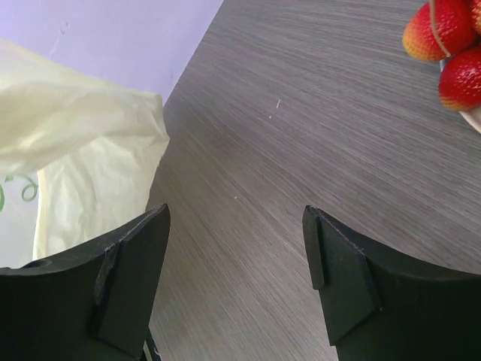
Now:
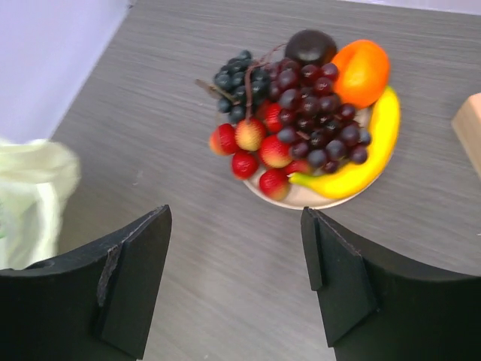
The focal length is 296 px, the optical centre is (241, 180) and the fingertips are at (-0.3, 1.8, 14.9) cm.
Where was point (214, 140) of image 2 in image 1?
[417, 28]
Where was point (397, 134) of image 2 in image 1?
out of view
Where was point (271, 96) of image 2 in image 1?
out of view
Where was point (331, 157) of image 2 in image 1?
out of view
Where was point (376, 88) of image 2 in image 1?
out of view
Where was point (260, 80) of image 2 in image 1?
out of view
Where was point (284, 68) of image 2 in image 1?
out of view
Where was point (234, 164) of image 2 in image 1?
[452, 76]
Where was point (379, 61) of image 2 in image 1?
out of view
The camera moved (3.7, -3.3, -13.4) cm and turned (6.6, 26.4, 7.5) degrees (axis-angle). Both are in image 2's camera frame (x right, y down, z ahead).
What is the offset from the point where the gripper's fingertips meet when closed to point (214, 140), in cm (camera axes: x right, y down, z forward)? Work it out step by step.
Same point in image 1: (417, 28)
Lens distortion: small
With the camera's turn undone = (417, 28) rotated by (-6.6, -26.4, -7.5) degrees = (245, 75)
Shift in y = 75 - 140 = -65 px
Pixels from centre = 75 - 180 = -105 px
Depth = (focal length * move down - pixels from centre * move ahead) / shift = (296 * (-3.3) - (-105) * (-13.4)) / (-65) = (-976.8 - 1407) / (-65) = -2383.8 / (-65) = 36.7 cm
Right of the camera = (x - centre x) * depth / focal length = (214 - 241) * 36.7 / 296 = -3.3 cm
Down from the camera = (y - centre y) * depth / focal length = (140 - 180) * 36.7 / 296 = -5.0 cm
From the fingertips = (right, down, depth) - fingertips = (-3.3, -5.0, 36.7) - (-0.3, 1.8, 14.9) = (-3.0, -6.8, 21.8) cm
Between the fingers? no
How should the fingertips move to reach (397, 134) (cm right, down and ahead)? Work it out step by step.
Same point in image 1: out of view, so can't triangulate
Depth: about 32.2 cm
Right of the camera = (x - centre x) * depth / focal length = (397 - 241) * 32.2 / 296 = 17.0 cm
Down from the camera = (y - centre y) * depth / focal length = (134 - 180) * 32.2 / 296 = -5.0 cm
From the fingertips = (right, down, depth) - fingertips = (17.0, -5.0, 32.2) - (-0.3, 1.8, 14.9) = (17.3, -6.8, 17.3) cm
Between the fingers? no
